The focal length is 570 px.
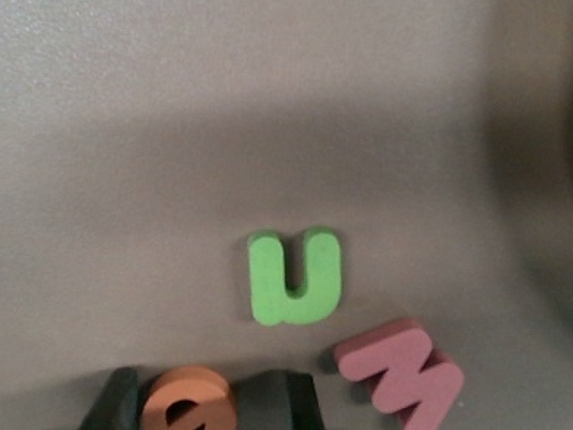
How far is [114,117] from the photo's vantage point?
0.139 m

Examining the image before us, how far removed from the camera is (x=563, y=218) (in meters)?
0.156

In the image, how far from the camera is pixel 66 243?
0.474 feet

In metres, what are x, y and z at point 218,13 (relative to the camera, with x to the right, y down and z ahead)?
(-0.017, -0.049, 0.136)

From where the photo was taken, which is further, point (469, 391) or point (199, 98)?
point (469, 391)

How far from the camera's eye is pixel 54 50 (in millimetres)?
134

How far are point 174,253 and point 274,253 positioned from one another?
27 mm

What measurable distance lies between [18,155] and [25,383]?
0.207 feet

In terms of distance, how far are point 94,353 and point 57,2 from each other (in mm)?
91

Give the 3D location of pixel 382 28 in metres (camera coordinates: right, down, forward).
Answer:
(0.024, -0.046, 0.140)

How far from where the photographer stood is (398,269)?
0.510 feet

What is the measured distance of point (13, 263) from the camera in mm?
144

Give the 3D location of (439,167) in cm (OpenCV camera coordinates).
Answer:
(3.9, -1.2, 15.0)

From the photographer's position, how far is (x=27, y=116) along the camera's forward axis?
0.447ft

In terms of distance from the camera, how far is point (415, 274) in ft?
0.512

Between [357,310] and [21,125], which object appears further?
[357,310]

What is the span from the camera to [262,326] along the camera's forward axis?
0.155 metres

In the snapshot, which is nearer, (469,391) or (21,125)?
(21,125)

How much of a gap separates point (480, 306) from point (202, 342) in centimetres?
7.7

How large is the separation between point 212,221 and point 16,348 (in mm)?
64
